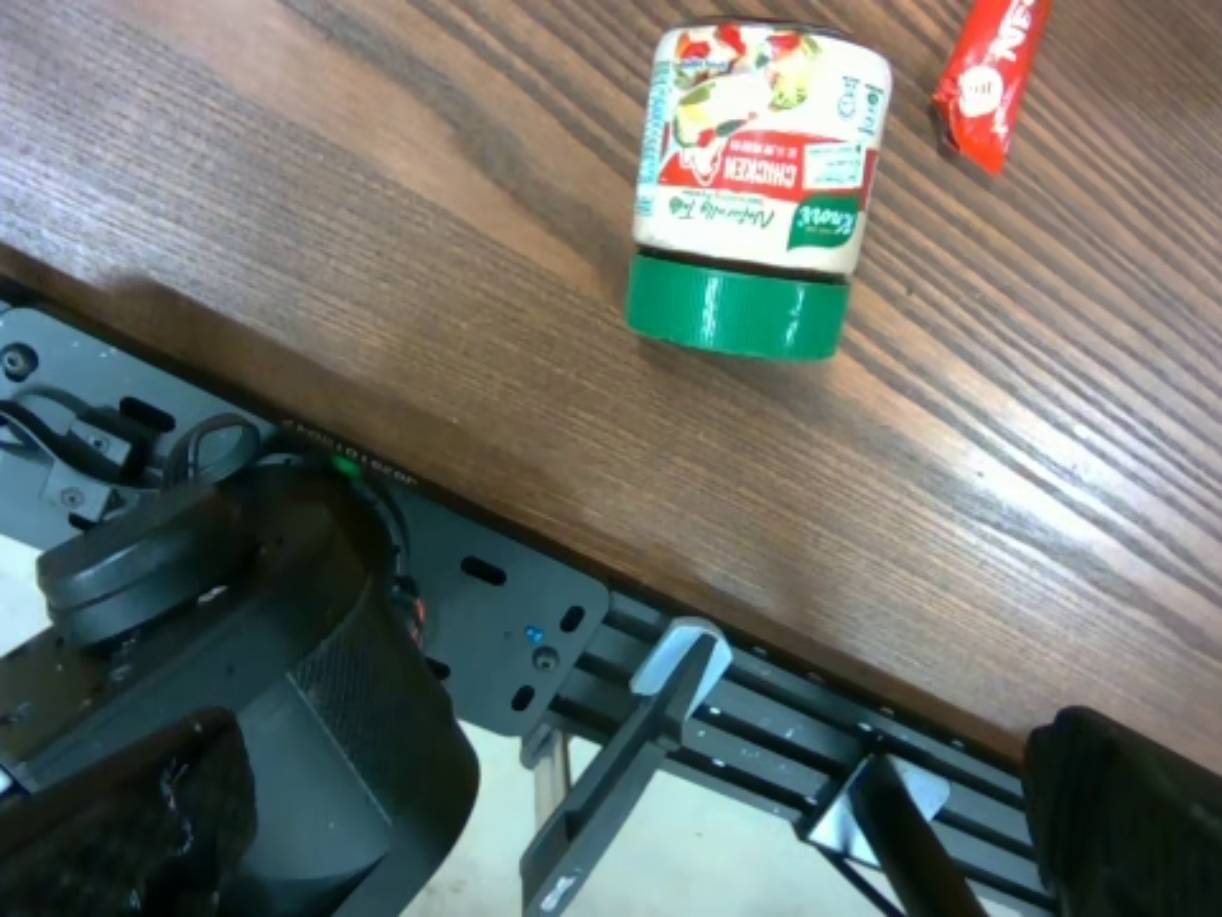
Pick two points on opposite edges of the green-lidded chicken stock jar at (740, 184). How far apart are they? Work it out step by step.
Physical size ~ 6.2 cm
Edges: (640, 169), (866, 204)
Apparent size = sqrt((866 - 640)**2 + (204 - 169)**2) = 229 px
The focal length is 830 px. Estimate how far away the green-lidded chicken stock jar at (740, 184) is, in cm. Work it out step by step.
Depth = focal length * physical size / apparent size = 830 * 6.2 / 229 = 22.5 cm
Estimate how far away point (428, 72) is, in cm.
25.2
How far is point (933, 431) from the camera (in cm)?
31.4
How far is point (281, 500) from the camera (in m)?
0.229
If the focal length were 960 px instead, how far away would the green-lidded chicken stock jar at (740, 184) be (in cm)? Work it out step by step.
Depth = focal length * physical size / apparent size = 960 * 6.2 / 229 = 26.0 cm
